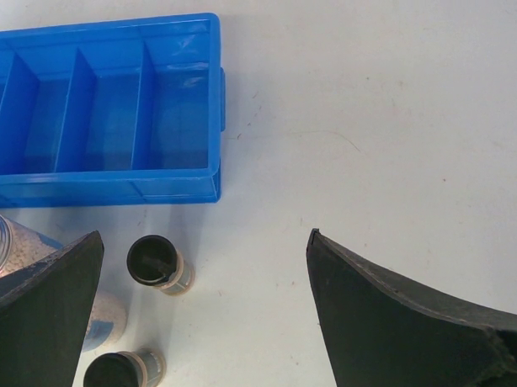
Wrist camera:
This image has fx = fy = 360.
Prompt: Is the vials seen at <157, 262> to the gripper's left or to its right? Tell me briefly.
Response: Easy: left.

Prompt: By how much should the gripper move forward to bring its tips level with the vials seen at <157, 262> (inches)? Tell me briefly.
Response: 2.5 inches.

